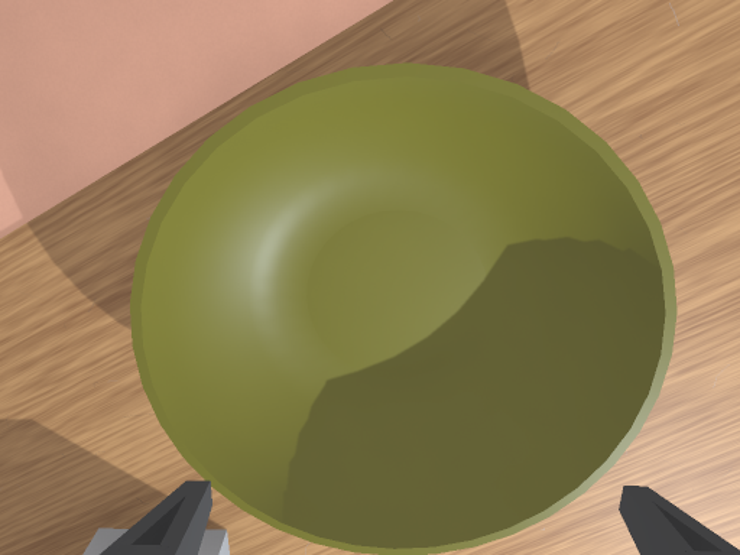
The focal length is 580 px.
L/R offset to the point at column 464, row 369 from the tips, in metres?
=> It's 0.026 metres right.
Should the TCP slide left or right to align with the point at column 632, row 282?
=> Easy: right.
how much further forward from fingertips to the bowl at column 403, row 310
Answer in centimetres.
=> Something like 9.9 centimetres.
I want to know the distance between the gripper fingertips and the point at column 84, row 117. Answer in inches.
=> 6.0 inches in a straight line.
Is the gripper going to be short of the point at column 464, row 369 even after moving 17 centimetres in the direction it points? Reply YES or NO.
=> NO
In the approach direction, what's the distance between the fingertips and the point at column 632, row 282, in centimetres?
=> Estimated 7.0 centimetres.
